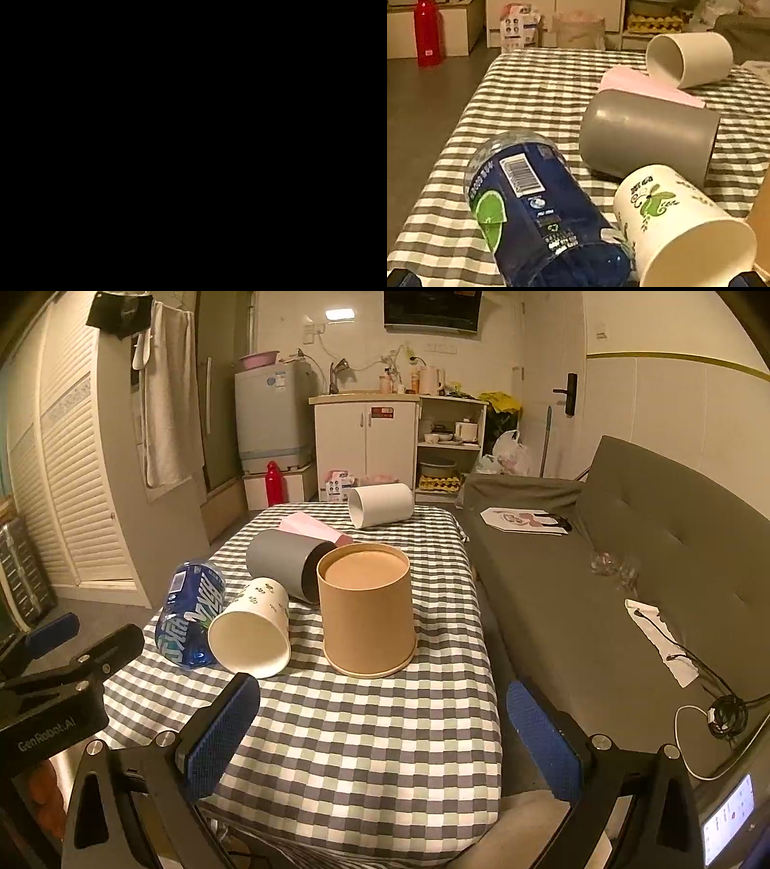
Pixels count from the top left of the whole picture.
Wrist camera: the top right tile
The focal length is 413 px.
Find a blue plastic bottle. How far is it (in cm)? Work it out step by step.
Location: (546, 227)
Edges: (493, 257), (588, 196)
Span in pixels = √((588 - 493)² + (257 - 196)²) = 113 px
Physical span ≈ 6.0 cm
Depth = focal length × physical span / span in pixels = 413 × 6.0 / 113 = 21.9 cm
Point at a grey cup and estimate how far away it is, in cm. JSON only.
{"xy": [646, 143], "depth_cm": 29.8}
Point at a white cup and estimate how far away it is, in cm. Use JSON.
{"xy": [690, 60], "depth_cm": 46.6}
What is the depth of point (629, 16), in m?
2.110
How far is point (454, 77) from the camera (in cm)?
178.2
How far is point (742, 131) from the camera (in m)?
0.420
